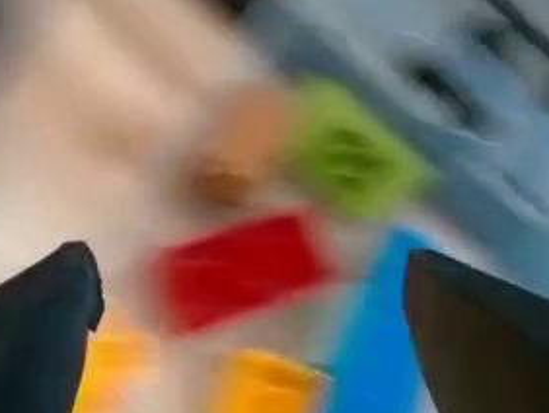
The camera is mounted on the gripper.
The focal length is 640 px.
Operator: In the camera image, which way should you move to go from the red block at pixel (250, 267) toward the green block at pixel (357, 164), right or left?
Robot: right
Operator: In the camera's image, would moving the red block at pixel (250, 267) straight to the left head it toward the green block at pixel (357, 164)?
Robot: no
